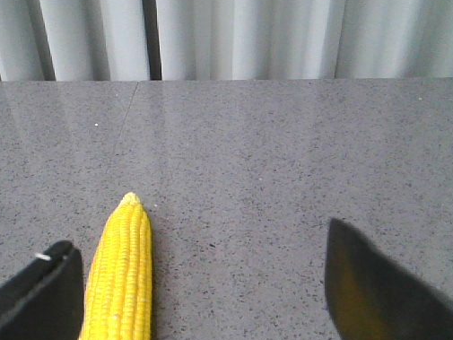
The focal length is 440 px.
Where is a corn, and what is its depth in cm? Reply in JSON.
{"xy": [116, 329], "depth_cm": 28.8}
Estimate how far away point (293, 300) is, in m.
0.359
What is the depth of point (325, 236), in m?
0.417
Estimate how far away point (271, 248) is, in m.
0.406
